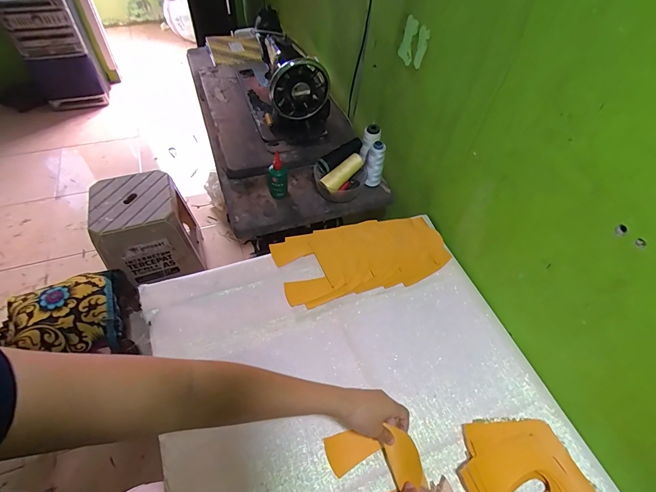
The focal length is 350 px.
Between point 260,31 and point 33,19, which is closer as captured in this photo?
point 260,31

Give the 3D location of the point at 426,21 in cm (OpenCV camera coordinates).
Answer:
(19.1, -43.5, 68.1)

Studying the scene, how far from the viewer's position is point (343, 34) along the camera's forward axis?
1098 mm

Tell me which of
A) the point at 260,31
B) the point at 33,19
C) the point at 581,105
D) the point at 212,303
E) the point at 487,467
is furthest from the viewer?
the point at 33,19

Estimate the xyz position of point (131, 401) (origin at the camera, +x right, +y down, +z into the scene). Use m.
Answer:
(-0.162, 0.129, 0.291)

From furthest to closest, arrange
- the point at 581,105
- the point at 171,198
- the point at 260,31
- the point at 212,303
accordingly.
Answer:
the point at 171,198, the point at 260,31, the point at 212,303, the point at 581,105

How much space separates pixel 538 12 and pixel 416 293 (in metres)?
0.474

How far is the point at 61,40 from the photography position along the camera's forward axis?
6.452 ft

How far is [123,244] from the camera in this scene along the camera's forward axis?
3.980ft

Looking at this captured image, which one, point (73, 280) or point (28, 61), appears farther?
point (28, 61)

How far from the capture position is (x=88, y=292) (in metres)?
1.061

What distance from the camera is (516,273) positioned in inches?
23.99

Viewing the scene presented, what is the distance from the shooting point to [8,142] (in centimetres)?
202.7

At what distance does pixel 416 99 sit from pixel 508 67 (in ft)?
0.861

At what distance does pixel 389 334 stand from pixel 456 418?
0.165 m

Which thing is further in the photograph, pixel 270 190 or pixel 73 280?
pixel 73 280

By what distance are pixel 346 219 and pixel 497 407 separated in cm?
47.9

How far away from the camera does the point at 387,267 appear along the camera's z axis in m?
0.716

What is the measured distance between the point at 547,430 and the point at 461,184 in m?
0.436

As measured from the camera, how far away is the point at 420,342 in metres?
0.636

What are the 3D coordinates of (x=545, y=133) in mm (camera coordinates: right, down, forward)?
(300, -156, 486)

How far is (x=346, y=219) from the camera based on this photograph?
0.836 meters

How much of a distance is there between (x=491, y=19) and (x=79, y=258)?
1765 millimetres
